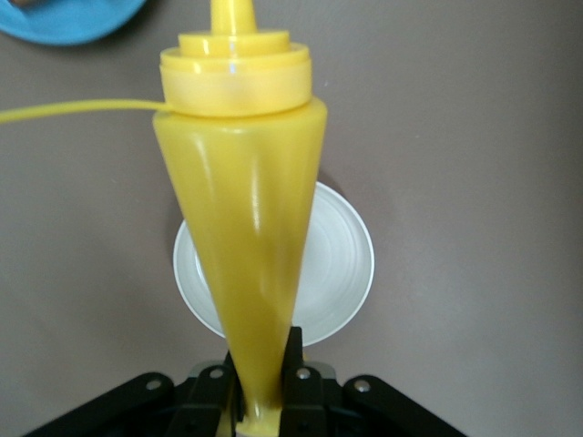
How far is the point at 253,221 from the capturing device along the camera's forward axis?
8.9cm

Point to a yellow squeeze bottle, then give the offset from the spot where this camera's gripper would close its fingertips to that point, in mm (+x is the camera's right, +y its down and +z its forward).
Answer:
[245, 201], offset (-1, -64, -77)

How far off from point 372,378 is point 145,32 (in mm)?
305

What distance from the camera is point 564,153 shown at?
342mm

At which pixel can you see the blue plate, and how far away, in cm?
(73, 24), 26.2 cm

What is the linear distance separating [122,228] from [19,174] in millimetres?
102

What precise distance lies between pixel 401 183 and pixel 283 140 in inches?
11.07

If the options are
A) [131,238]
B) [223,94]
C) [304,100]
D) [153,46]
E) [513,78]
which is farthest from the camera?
[131,238]

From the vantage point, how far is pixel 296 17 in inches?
11.26

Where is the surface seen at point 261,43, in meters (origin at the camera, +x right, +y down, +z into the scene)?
(-0.018, -0.102, 0.202)

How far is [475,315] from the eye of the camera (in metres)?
0.415

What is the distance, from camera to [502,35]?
298 millimetres

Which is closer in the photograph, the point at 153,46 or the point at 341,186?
the point at 153,46

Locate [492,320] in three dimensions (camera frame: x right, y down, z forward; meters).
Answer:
(0.239, 0.121, 0.420)

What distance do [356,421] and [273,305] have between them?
4.3 cm

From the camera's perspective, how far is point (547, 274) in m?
0.397

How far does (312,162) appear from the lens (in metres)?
0.173

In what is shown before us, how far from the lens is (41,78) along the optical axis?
295 millimetres

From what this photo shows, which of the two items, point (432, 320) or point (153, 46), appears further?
point (432, 320)
